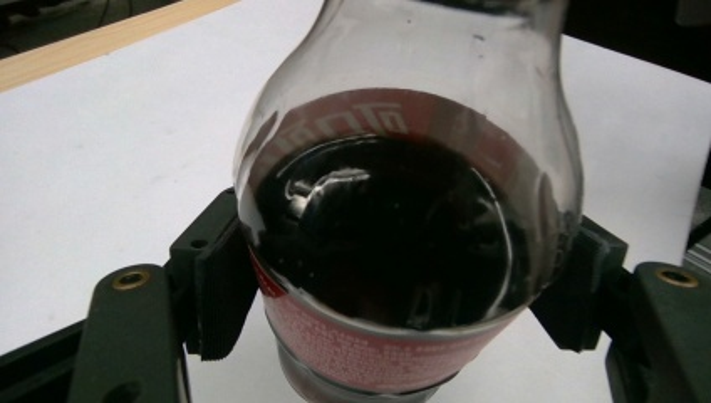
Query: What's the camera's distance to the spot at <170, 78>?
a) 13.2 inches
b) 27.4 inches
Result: a) 13.2 inches
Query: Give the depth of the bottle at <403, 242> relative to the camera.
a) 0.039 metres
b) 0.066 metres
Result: b) 0.066 metres
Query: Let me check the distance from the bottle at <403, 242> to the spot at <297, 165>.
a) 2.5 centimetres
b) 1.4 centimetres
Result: a) 2.5 centimetres
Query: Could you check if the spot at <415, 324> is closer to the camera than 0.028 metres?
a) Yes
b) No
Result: b) No
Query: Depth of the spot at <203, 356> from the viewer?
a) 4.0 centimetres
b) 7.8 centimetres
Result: b) 7.8 centimetres
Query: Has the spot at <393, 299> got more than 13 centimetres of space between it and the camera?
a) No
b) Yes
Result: a) No
